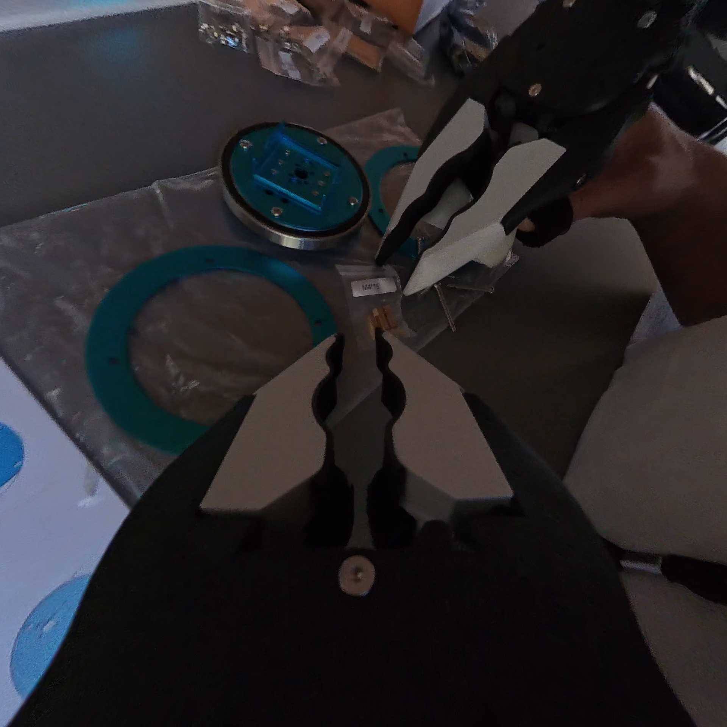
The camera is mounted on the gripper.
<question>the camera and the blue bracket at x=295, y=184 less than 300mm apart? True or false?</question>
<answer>True</answer>
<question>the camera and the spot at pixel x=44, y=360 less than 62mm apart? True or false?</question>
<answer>False</answer>
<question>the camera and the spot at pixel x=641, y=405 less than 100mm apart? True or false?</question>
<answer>False</answer>
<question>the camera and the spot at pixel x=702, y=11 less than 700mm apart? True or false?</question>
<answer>False</answer>
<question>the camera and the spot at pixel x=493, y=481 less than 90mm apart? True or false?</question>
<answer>True</answer>
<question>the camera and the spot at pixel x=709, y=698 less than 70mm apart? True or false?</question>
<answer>False</answer>
